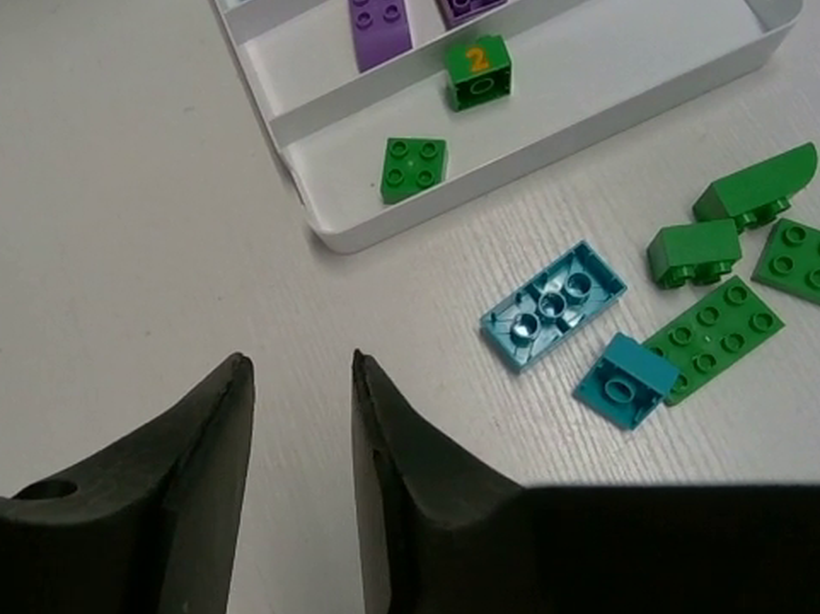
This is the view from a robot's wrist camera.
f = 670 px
### If I flick the green lego at [812, 265] sideways toward whichever left-or-right border of the image is farthest, does it go right or left?
Left.

### Sweeping your eyes across this photo in one direction, from which side, left or right, should you start so that the green lego at [812, 265] is seen before the green brick at [478, 65]?
Right.

